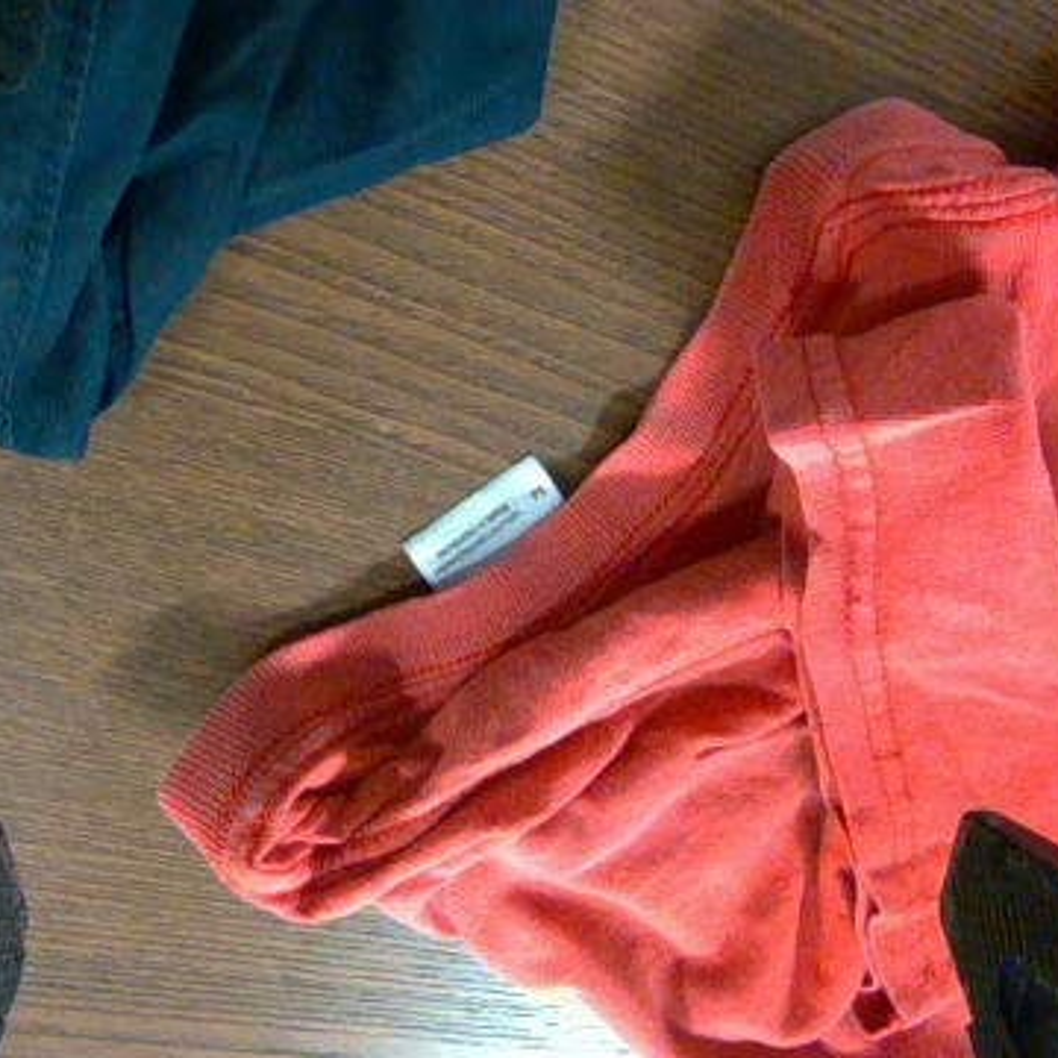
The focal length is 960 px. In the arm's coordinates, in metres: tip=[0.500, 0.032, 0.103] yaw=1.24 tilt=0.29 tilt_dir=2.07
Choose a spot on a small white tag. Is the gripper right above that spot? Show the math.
Small white tag: pixel (492, 518)
Going straight down, the gripper lands at: (387, 568)
Error right in the picture ≈ 0.021 m
Error up in the picture ≈ 0.010 m
Picture right, in the arm's axes = (cos(yaw), sin(yaw)) = (cos(1.24), sin(1.24)) = (0.325, 0.946)
Picture up, in the arm's axes = (-sin(yaw), cos(yaw)) = (-0.946, 0.325)
Move = error right × picture right + error up × picture up = 0.021 × (0.325, 0.946) + 0.010 × (-0.946, 0.325) = (-0.003, 0.023) m
New position = tip + move = (0.500, 0.032) + (-0.003, 0.023) = (0.497, 0.055) m
Length of the move = √((-0.003)² + 0.023²) = 0.023 m
Lined up (within 0.02 m)? 0.023 ≥ 0.02, so no
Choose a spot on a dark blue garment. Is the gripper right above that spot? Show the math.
Dark blue garment: pixel (124, 127)
Going straight down, the gripper lands at: (387, 568)
Error right in the picture ≈ -0.041 m
Error up in the picture ≈ 0.079 m
Picture right, in the arm's axes = (cos(yaw), sin(yaw)) = (cos(1.24), sin(1.24)) = (0.325, 0.946)
Picture up, in the arm's axes = (-sin(yaw), cos(yaw)) = (-0.946, 0.325)
Move = error right × picture right + error up × picture up = -0.041 × (0.325, 0.946) + 0.079 × (-0.946, 0.325) = (-0.088, -0.013) m
New position = tip + move = (0.500, 0.032) + (-0.088, -0.013) = (0.412, 0.019) m
Length of the move = √((-0.088)² + (-0.013)²) = 0.089 m
Lined up (within 0.02 m)? 0.089 ≥ 0.02, so no
